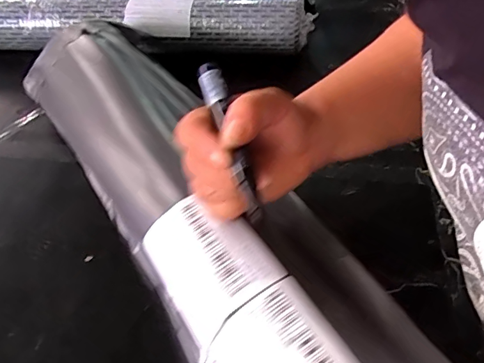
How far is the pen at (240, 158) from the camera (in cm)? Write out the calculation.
Opposite edges: (205, 63), (258, 219)
Physical span across the view ≈ 10.9 cm
Span in the image = √((258 − 205)² + (219 − 63)²) = 165 px
Focal length ≈ 440 px
Depth = focal length × physical span ÷ span in the image = 440 × 10.9 ÷ 165 = 29.1 cm
